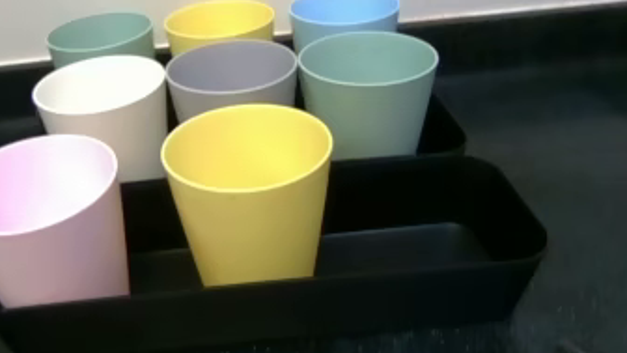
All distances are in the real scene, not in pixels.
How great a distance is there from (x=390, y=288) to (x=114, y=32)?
1.036 ft

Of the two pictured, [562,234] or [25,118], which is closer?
[562,234]

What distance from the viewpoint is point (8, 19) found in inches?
20.50

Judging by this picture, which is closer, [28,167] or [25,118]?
[28,167]

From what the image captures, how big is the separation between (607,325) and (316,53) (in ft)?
0.78

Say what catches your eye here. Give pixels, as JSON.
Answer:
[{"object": "tray", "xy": [514, 243]}, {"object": "yellow cup", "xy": [249, 189]}, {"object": "pink cup", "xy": [34, 219]}]

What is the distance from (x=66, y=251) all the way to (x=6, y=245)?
0.03 m

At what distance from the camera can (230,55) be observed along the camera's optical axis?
41.0 cm

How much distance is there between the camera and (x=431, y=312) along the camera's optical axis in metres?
0.31

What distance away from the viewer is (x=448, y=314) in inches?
12.13

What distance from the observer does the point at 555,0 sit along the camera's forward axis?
60.4cm

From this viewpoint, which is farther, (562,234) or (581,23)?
(581,23)

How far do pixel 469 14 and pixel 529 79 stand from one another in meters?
0.09

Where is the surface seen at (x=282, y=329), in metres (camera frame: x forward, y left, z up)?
(0.299, 0.016, -0.076)

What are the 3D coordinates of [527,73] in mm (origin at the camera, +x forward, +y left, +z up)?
(578, -189, 92)

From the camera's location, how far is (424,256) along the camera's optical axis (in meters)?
0.36

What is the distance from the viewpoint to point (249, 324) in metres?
0.29

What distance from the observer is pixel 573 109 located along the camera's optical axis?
514mm
